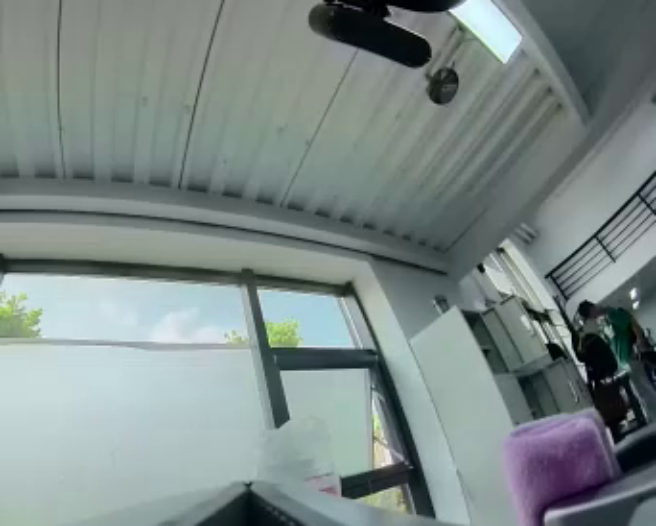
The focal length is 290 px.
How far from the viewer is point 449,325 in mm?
1717

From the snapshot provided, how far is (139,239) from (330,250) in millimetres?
1343

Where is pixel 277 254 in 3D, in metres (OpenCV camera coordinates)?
(-0.343, -0.065, 2.005)

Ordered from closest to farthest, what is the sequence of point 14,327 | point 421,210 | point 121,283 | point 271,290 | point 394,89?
1. point 14,327
2. point 121,283
3. point 394,89
4. point 271,290
5. point 421,210

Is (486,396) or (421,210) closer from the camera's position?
(486,396)

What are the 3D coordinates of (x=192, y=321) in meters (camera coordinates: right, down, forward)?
(-0.806, 0.334, 1.584)

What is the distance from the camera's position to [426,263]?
2.898 metres

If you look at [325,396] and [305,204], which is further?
[305,204]

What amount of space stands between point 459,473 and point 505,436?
13.87 inches

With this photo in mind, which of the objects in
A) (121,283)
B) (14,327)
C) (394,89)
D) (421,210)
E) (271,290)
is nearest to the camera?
(14,327)

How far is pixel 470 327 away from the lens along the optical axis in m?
1.708

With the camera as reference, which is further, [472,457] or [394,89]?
[394,89]

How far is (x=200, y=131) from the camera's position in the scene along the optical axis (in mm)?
1540

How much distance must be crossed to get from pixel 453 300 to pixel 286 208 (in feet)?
5.901

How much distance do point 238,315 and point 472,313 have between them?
1475 mm

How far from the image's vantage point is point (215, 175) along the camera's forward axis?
5.774ft

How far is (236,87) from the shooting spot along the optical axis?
146.5 cm

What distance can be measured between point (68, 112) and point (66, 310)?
1.118 meters

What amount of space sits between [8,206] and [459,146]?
3.012 meters

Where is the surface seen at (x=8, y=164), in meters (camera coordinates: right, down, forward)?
(-1.748, -0.741, 1.064)

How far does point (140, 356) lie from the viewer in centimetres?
124.5

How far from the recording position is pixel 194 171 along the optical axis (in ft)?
5.543

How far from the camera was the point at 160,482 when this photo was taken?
86.8cm
